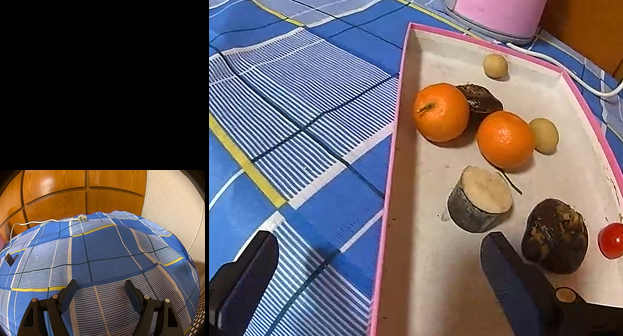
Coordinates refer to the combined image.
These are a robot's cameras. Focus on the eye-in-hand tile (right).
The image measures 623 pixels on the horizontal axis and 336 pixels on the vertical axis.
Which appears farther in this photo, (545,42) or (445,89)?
(545,42)

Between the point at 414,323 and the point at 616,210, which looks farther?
the point at 616,210

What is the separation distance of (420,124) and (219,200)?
0.13m

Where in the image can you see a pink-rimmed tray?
(388, 216)

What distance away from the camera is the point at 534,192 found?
19.6cm

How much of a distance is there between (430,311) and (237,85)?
0.21 metres

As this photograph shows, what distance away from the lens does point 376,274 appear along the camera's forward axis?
10.7 centimetres

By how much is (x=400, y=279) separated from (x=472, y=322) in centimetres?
4.4

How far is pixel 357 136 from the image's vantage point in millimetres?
189

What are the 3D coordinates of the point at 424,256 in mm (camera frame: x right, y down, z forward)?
(5, 47, 148)

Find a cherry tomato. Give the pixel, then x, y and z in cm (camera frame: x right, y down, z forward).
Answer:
(614, 240), at (14.0, 5.1, 16.4)

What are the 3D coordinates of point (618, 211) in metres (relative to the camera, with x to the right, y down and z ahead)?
(0.162, 0.036, 0.188)

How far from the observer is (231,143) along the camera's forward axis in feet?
0.52

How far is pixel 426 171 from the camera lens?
0.18m

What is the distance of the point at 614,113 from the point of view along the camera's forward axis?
33.8 cm

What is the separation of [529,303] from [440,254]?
3.08 inches

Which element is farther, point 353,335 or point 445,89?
point 445,89

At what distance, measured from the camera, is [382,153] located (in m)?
0.18

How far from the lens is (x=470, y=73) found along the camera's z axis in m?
0.28
